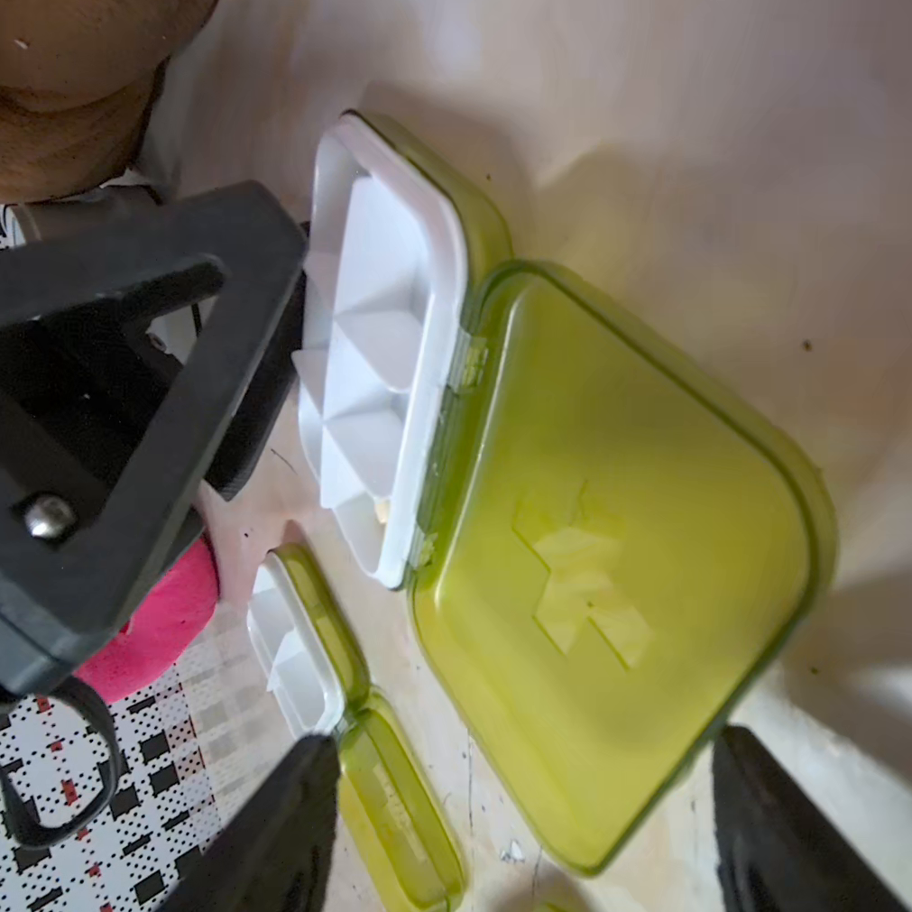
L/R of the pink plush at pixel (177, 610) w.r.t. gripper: left
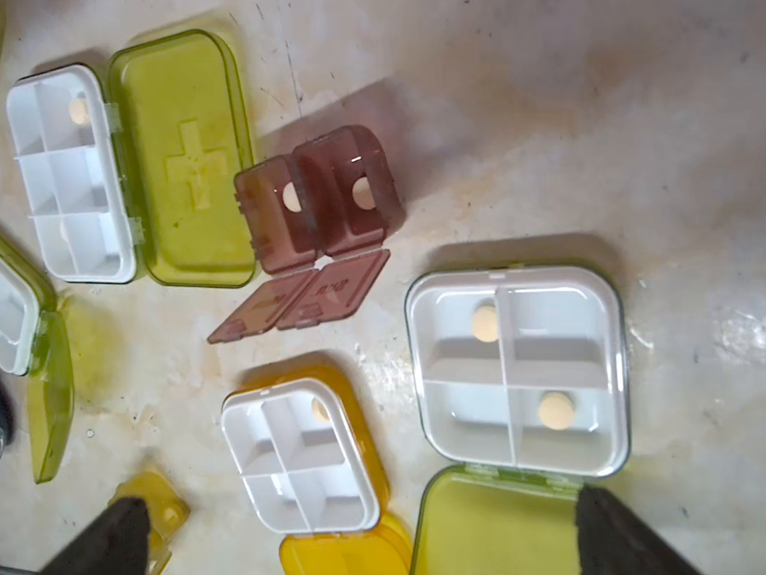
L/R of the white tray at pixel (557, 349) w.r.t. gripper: right
